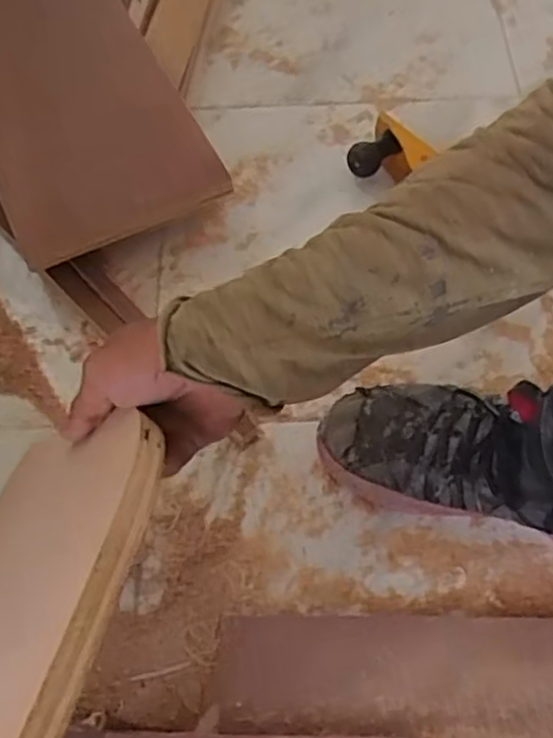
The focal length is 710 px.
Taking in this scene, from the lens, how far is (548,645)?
0.510m

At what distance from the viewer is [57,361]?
2.186 feet

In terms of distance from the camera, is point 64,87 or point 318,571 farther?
point 64,87

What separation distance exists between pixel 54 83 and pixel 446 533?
62.3 cm

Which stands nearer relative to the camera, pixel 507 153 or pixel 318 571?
pixel 507 153

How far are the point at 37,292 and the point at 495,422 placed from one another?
1.465 ft

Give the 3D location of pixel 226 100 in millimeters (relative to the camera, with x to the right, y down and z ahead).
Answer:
(-57, -302, 821)

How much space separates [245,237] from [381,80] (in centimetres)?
26.9

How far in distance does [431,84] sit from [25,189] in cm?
46.6

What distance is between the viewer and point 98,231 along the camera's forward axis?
0.673 m

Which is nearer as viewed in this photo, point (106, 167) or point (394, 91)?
point (106, 167)

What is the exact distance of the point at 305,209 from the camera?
2.428ft

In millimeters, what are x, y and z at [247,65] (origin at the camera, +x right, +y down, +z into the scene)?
(-33, -351, 845)

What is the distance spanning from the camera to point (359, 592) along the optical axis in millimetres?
555

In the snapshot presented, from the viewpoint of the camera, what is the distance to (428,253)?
374 millimetres

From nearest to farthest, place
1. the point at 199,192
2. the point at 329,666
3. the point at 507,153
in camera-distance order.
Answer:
the point at 507,153, the point at 329,666, the point at 199,192

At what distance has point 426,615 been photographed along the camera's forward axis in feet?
1.777

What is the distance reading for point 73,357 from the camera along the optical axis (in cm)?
67.1

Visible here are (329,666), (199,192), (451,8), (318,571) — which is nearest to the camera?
(329,666)

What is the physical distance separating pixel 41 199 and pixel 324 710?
0.523 metres

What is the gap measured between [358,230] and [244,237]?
349mm

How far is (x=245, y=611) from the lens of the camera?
54.7 cm

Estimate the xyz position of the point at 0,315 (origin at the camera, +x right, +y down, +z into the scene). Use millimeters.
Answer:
(-267, -51, 694)
